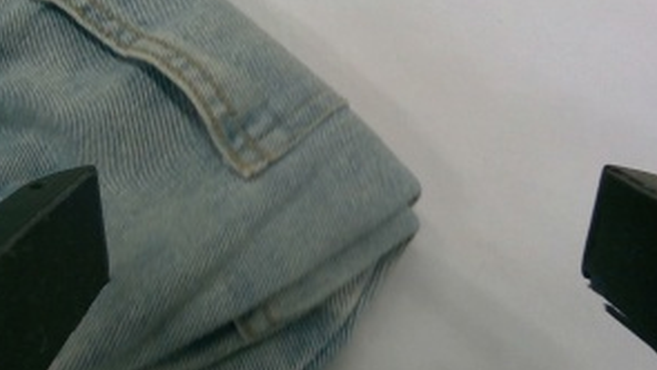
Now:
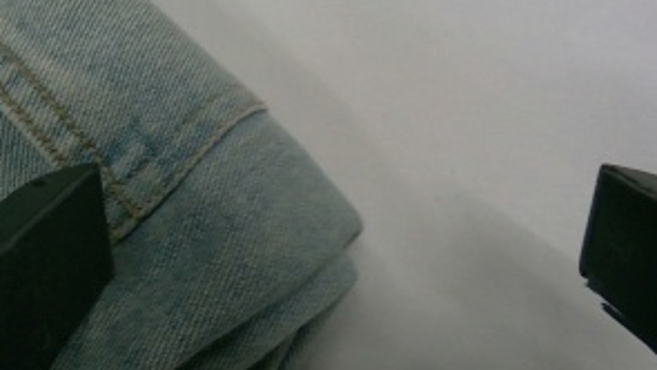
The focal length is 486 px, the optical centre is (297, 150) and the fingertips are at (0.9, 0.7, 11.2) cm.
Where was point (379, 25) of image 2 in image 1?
[425, 52]
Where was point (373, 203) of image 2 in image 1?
[427, 183]
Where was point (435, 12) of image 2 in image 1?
[467, 42]
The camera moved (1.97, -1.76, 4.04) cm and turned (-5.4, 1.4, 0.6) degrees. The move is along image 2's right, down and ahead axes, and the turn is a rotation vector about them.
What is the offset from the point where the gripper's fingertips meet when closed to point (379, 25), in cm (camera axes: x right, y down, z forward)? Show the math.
Match in image 1: (425, 52)
Lens distortion: small
Corrected for the turn = (425, 52) rotated by (5.4, -1.4, -0.6) degrees = (414, 3)
Disparity in x = 414 - 379 = 35 px
Pixels from centre = 414 - 297 = 117 px
Depth = (focal length * move right - pixels from centre * move ahead) / disparity = (486 * 1.97 - 117 * 4.04) / 35 = (957.42 - 472.68) / 35 = 484.74 / 35 = 13.8 cm
Right of the camera = (x - centre x) * depth / focal length = (379 - 297) * 13.8 / 486 = 2.3 cm
Down from the camera = (y - centre y) * depth / focal length = (25 - 150) * 13.8 / 486 = -3.5 cm
From the fingertips = (right, down, depth) - fingertips = (2.3, -3.5, 13.8) - (0.9, 0.7, 11.2) = (1.4, -4.2, 2.6) cm
Would closing now pinch that exact spot? no
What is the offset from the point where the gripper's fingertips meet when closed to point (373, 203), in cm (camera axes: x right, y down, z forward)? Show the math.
Match in image 1: (427, 183)
Lens distortion: small
Corrected for the turn = (427, 183) rotated by (5.4, -1.4, -0.6) degrees = (414, 136)
Disparity in y = 136 - 203 = -67 px
Pixels from centre = 136 - 150 = -14 px
Depth = (focal length * move down - pixels from centre * move ahead) / disparity = (486 * (-1.76) - (-14) * 4.04) / (-67) = (-855.36 - (-56.56)) / (-67) = -798.8 / (-67) = 11.9 cm
Right of the camera = (x - centre x) * depth / focal length = (373 - 297) * 11.9 / 486 = 1.9 cm
Down from the camera = (y - centre y) * depth / focal length = (203 - 150) * 11.9 / 486 = 1.3 cm
From the fingertips = (right, down, depth) - fingertips = (1.9, 1.3, 11.9) - (0.9, 0.7, 11.2) = (1.0, 0.6, 0.7) cm
Would closing now pinch that exact spot? yes
